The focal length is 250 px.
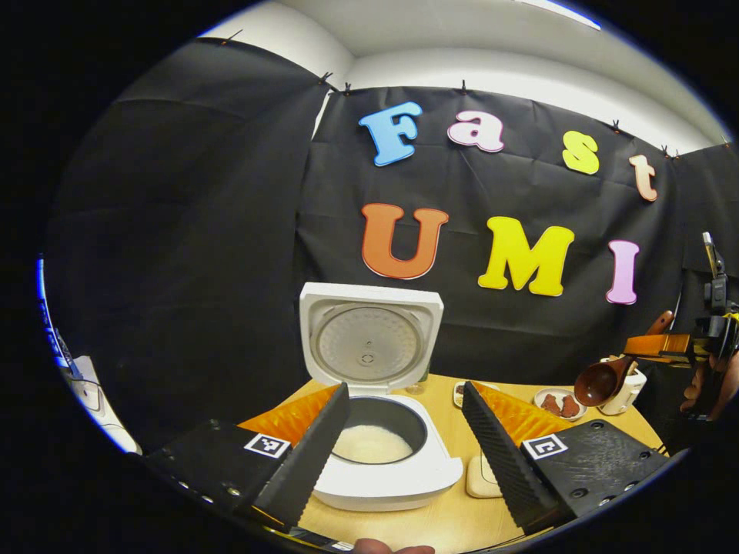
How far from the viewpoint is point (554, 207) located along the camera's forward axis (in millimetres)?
640

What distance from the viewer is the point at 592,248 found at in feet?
1.97

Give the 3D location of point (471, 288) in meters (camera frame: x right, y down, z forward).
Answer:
(0.338, 0.043, 0.767)

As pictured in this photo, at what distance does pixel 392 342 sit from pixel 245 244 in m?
0.60

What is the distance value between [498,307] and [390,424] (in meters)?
0.56

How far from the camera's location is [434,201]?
791 millimetres

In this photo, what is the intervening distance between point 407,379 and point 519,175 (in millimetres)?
807

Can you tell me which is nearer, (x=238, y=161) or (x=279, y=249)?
(x=238, y=161)

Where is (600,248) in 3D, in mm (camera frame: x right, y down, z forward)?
(818, -122, 587)

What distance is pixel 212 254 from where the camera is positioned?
2.075 feet

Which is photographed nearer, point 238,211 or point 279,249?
point 238,211

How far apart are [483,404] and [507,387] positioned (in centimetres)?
65.4

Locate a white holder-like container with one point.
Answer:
(628, 388)

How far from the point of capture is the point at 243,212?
699 mm

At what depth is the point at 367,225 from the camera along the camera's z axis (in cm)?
85.0

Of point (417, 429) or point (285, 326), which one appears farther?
point (285, 326)

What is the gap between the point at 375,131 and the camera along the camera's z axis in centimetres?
81.7

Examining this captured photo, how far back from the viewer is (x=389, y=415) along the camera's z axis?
0.42m
